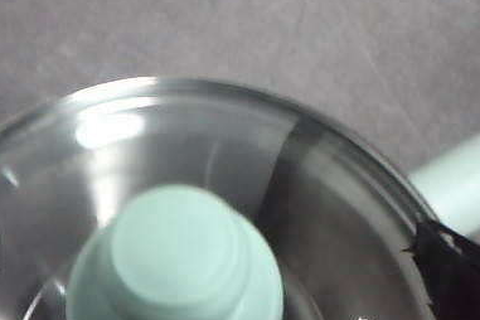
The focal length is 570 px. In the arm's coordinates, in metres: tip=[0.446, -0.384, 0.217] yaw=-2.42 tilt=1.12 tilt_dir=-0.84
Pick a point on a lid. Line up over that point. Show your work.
Lid: pixel (56, 171)
Going straight down, the gripper lands at: (211, 241)
Offset right in the picture ≈ -0.050 m
Offset up in the picture ≈ 0.046 m
Picture right, in the arm's axes = (cos(yaw), sin(yaw)) = (cos(-2.42), sin(-2.42)) = (-0.751, -0.661)
Picture up, in the arm's axes = (-sin(yaw), cos(yaw)) = (0.661, -0.751)
Move = offset right × picture right + offset up × picture up = -0.050 × (-0.751, -0.661) + 0.046 × (0.661, -0.751) = (0.068, -0.001) m
New position = tip + move = (0.446, -0.384) + (0.068, -0.001) = (0.514, -0.385) m
Distance to move = √(0.068² + (-0.001)²) = 0.068 m
Lined up already (within 0.02 m)? 0.068 ≥ 0.02, so no
